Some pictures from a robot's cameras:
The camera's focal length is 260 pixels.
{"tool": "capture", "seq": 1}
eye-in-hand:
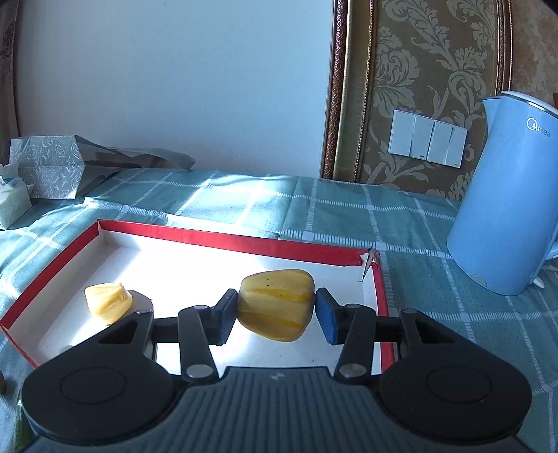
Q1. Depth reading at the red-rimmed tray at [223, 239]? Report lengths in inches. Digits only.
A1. 10.0

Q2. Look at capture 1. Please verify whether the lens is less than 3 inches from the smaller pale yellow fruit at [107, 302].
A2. no

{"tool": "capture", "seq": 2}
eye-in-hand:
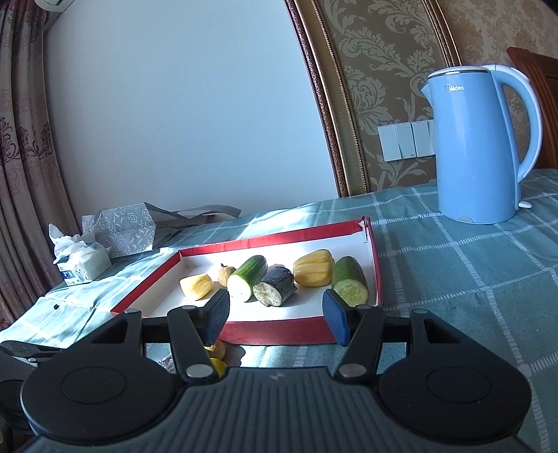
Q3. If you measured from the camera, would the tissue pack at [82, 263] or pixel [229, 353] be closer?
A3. pixel [229, 353]

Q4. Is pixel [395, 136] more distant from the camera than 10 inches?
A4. yes

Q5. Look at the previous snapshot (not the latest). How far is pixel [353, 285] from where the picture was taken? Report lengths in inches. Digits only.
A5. 9.3

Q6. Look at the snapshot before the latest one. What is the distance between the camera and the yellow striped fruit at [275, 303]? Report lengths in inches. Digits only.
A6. 4.9

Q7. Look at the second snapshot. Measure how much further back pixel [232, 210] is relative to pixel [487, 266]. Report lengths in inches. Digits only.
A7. 17.3

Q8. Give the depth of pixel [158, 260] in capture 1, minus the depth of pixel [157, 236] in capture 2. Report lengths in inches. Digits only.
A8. -12.8

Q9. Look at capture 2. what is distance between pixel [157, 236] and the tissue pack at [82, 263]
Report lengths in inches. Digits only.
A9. 8.1

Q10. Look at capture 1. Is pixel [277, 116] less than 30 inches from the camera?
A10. yes

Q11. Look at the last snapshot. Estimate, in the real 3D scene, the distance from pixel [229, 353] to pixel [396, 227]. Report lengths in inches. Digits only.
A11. 11.6

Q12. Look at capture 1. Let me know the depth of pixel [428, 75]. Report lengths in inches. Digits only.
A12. 14.7

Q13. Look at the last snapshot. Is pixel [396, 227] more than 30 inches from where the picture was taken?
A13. no

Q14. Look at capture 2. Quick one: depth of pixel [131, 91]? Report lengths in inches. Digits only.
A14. 29.8

